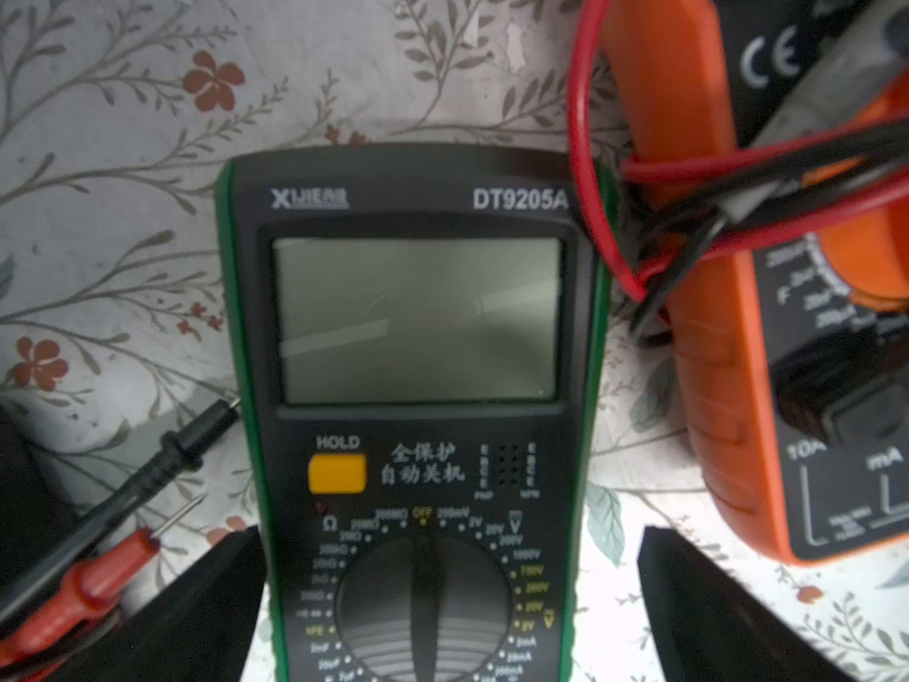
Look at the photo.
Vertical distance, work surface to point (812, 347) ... 3 cm
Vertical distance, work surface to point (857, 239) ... 3 cm
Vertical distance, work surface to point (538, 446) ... 3 cm
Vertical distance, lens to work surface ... 11 cm
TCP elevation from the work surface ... 3 cm
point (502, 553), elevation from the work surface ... 3 cm
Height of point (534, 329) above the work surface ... 3 cm
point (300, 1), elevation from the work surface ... 0 cm
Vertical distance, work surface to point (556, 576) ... 3 cm
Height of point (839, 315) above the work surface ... 3 cm
